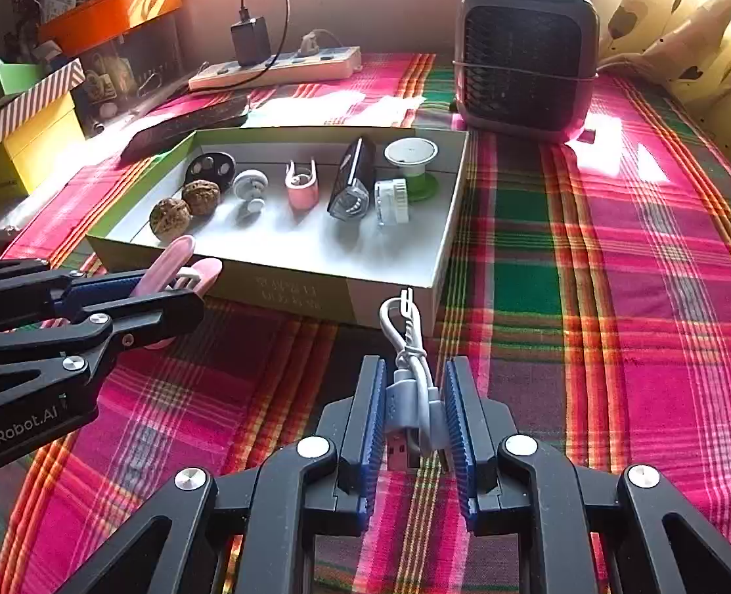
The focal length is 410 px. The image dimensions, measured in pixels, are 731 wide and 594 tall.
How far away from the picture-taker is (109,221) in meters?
0.251

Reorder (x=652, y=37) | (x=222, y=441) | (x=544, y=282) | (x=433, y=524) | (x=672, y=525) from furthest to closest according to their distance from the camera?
1. (x=652, y=37)
2. (x=544, y=282)
3. (x=222, y=441)
4. (x=433, y=524)
5. (x=672, y=525)

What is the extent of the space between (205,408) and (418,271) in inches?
5.26

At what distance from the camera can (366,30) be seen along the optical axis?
0.544 metres

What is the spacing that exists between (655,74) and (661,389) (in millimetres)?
482

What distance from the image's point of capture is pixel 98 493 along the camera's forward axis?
15.3 centimetres

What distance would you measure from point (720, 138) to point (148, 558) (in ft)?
2.583

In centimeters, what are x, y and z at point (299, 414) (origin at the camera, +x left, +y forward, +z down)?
(3.0, 17.6, 5.3)

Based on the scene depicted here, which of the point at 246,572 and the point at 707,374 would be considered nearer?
the point at 246,572

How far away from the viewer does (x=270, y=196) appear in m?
0.289

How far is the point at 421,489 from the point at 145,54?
0.750 metres

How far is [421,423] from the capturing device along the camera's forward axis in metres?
0.104

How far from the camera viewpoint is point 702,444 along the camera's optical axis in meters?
0.128

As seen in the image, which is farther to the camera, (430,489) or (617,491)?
(430,489)

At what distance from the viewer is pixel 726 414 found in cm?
13.2

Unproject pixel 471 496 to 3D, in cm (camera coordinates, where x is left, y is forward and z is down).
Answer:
(-2.0, 7.0, 3.9)

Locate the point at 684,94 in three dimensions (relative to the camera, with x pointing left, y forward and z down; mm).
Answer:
(-440, 381, -280)

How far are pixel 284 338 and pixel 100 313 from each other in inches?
3.92

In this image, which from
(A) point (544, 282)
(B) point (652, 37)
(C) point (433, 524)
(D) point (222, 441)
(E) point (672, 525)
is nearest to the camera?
(E) point (672, 525)

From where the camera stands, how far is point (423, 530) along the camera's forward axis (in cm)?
13.6

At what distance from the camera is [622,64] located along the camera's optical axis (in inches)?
15.68

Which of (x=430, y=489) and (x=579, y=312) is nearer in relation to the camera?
(x=430, y=489)

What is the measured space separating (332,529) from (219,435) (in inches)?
4.80
